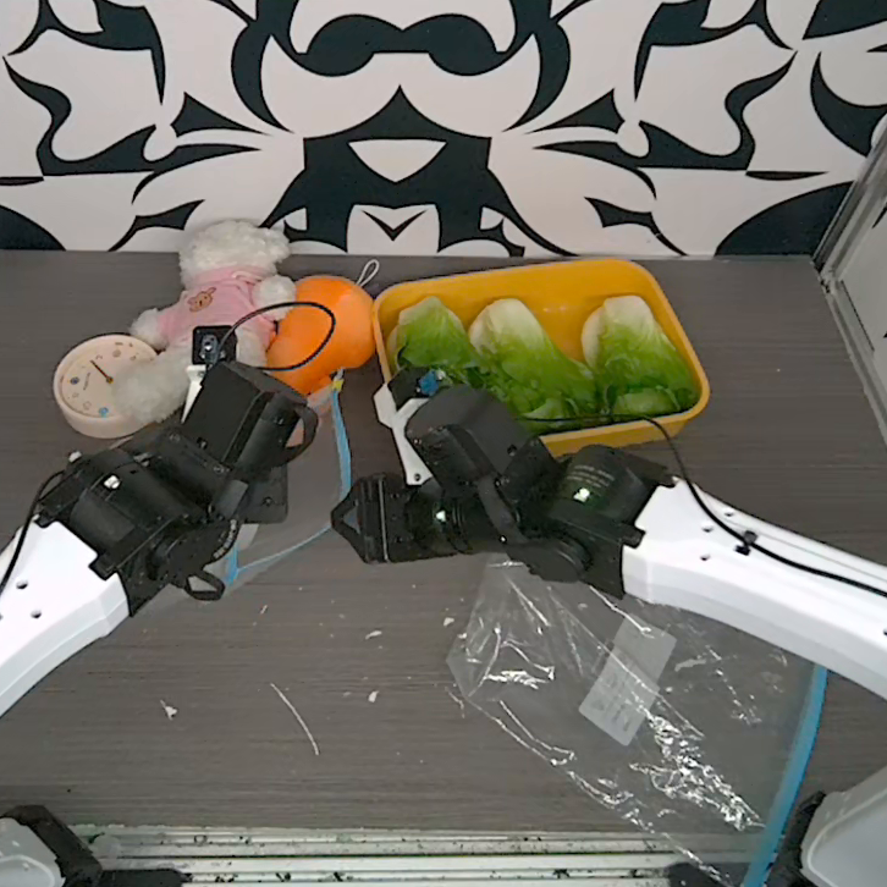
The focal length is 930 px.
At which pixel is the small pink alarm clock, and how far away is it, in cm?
(86, 398), 105.1 cm
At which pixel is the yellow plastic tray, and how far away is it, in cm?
(587, 345), 108.2 cm
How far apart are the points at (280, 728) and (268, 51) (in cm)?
71.3
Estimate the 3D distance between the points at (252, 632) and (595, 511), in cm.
47.0
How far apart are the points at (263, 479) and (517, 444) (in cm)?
16.5
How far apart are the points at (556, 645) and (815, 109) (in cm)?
72.0
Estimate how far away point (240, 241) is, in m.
1.127
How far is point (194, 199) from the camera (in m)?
1.199
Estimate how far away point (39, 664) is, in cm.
47.6
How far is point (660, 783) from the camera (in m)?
0.821
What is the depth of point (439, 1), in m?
0.994
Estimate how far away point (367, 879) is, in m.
0.785
